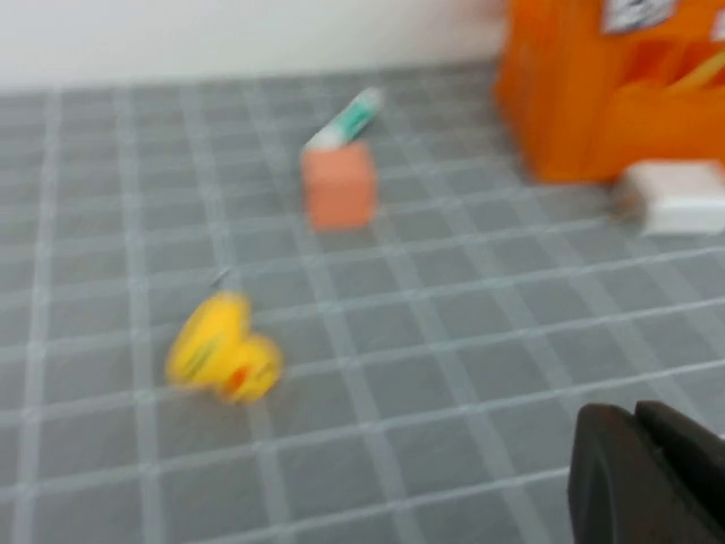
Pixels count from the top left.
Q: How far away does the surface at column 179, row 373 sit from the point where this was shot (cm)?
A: 31
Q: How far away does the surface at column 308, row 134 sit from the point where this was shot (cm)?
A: 52
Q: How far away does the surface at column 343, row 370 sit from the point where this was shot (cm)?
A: 34
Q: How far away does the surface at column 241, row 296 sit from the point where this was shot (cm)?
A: 38
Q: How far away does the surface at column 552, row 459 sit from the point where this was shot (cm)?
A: 31
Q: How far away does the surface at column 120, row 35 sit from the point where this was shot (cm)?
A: 55
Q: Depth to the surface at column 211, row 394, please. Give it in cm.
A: 33
